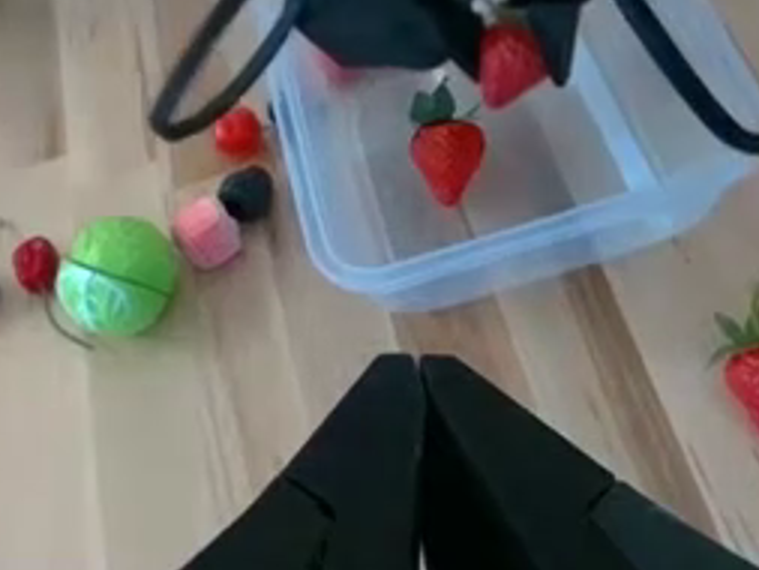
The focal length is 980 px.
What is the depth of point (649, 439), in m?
0.35
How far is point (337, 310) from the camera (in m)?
0.41
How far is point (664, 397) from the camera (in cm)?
35.6
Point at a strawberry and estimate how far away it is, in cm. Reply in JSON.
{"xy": [445, 142], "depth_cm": 41.0}
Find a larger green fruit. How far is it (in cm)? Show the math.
Position in the image: (118, 271)
Opposite edges: (92, 331), (145, 224)
Size in pixels = √((145 − 92)² + (331 − 224)²) = 119 px
Actual size ≈ 5.0 cm
Depth = focal length × actual size ÷ size in pixels = 980 × 5.0 ÷ 119 = 41.2 cm
